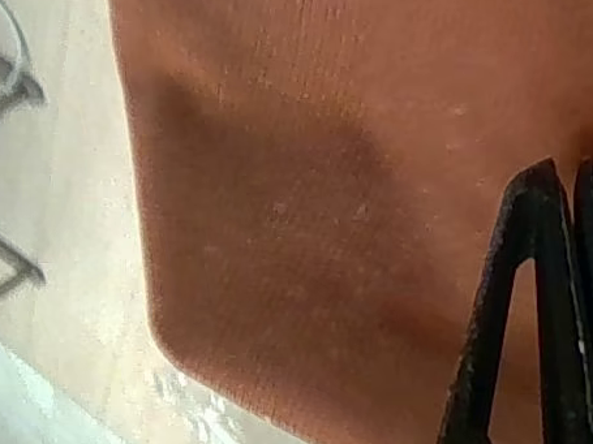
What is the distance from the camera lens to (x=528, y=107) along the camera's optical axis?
11.9 cm

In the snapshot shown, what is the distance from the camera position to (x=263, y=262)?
0.168 m

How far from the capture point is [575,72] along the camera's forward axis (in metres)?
0.110

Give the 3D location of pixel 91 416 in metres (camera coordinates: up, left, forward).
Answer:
(-0.434, 0.438, 2.059)

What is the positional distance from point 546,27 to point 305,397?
0.313 feet

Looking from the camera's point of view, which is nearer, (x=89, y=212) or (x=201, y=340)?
(x=201, y=340)

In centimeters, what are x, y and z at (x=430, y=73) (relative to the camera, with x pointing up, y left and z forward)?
(2.3, -2.0, 12.7)

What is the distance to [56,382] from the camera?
206.9cm

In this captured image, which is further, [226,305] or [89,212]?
[89,212]

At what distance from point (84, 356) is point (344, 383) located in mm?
1833

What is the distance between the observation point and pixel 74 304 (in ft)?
5.977

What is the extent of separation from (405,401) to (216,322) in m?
0.044

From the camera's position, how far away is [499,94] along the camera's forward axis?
0.121 m

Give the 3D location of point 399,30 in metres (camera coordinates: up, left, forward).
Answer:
(0.029, -0.016, 0.125)

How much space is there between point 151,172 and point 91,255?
1.545 meters

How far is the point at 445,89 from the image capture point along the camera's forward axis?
0.127m

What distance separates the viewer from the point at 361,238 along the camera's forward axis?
15.2 cm

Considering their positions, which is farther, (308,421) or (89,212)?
(89,212)

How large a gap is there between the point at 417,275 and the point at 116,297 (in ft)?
5.258

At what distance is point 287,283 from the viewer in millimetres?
167

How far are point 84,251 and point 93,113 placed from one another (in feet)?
1.166
